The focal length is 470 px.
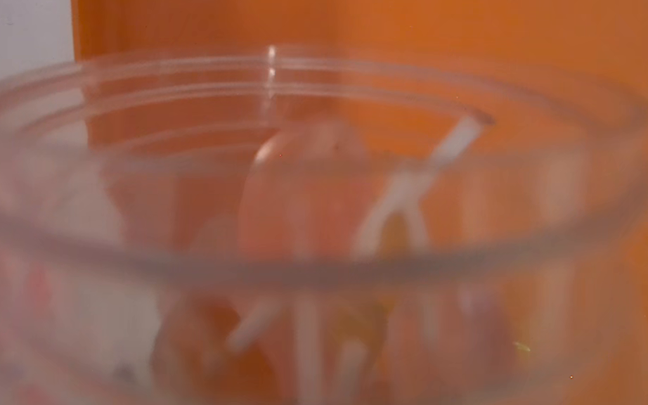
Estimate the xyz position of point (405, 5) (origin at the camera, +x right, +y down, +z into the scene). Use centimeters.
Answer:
(2.0, -4.8, 12.0)

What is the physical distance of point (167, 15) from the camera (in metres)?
0.151

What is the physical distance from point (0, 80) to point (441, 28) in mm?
213

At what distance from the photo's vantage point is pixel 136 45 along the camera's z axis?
16.2 cm

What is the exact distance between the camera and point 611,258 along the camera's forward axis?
132mm

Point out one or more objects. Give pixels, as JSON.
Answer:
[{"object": "jar", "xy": [306, 175]}, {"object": "candies", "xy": [303, 233]}]

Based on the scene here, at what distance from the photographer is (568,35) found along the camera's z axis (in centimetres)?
11.1

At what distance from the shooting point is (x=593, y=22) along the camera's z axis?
107mm

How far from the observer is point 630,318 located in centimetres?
13.8

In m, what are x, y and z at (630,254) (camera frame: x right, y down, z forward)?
(0.074, 0.011, 0.130)

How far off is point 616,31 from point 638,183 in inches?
1.36

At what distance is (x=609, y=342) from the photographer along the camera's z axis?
0.469 ft

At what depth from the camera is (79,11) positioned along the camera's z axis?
5.95 inches
